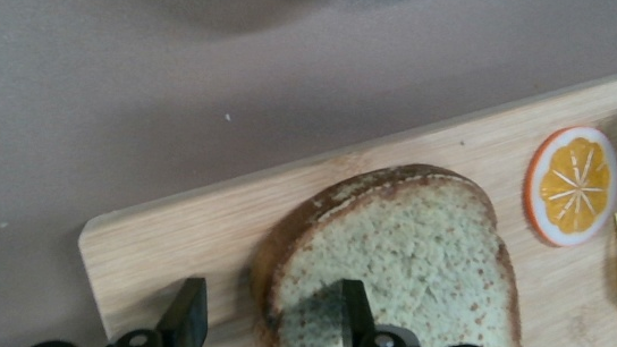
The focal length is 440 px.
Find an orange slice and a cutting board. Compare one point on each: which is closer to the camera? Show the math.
Orange slice: pixel (571, 182), depth ≈ 20.4 cm
Cutting board: pixel (140, 252), depth ≈ 15.0 cm
Depths: 15.0 < 20.4
Answer: cutting board
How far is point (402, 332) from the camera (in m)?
0.12
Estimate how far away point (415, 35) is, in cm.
19.0
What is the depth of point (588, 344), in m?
0.23
